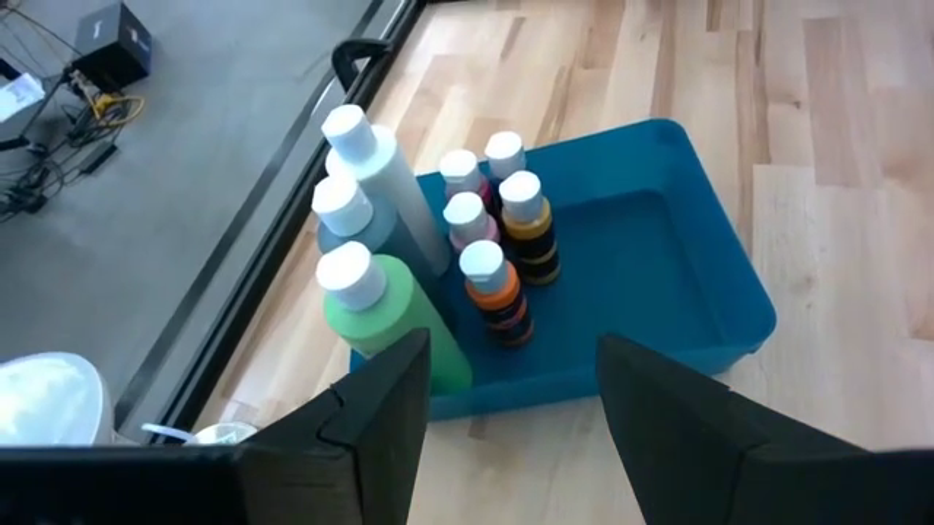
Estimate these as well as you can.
<question>If air were blown at the tray at (660, 285) from the photo's middle outward, which way would the tray at (660, 285) be pushed, left or right?
1) right
2) left</question>
<answer>1)</answer>
<question>If the orange-banded bottle at (493, 289) is towed to the left on screen, is it being pulled toward the white cap at (348, 274)?
1) no
2) yes</question>
<answer>2)</answer>
<question>If I put my fingers on the left side of the orange-banded bottle at (493, 289), from the camera's view, are they between the orange-banded bottle at (493, 289) and the white cap at (348, 274)?
1) yes
2) no</question>
<answer>1)</answer>
